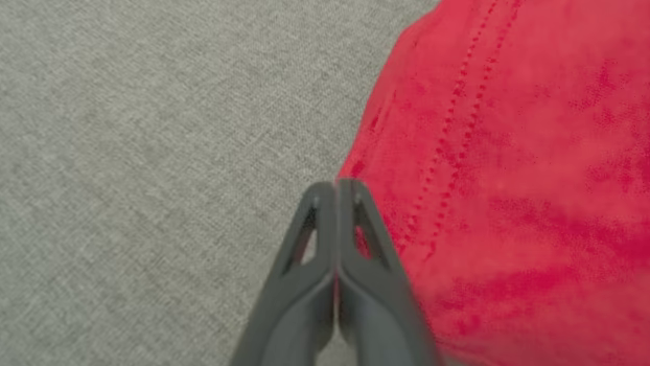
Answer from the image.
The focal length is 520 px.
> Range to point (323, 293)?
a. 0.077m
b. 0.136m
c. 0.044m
a. 0.077m
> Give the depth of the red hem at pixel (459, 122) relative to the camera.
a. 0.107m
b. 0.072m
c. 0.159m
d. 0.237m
a. 0.107m
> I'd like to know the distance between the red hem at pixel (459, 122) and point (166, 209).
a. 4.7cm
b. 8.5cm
b. 8.5cm
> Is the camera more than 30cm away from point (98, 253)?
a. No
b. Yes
a. No
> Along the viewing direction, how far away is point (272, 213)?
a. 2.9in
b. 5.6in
b. 5.6in
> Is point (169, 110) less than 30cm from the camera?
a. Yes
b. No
a. Yes
